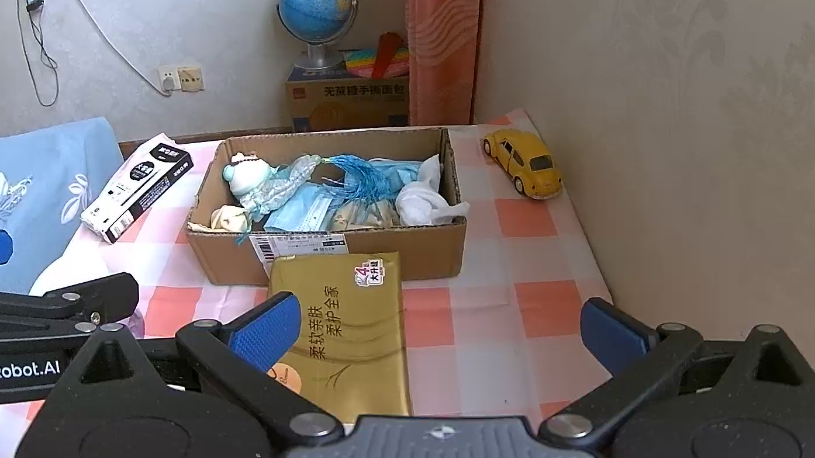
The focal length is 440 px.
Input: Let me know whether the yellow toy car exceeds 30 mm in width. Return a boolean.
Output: true
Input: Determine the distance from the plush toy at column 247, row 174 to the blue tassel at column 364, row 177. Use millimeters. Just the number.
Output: 114
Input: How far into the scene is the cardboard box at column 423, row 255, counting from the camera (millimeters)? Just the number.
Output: 340
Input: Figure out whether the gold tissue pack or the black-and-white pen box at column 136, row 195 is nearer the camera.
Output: gold tissue pack
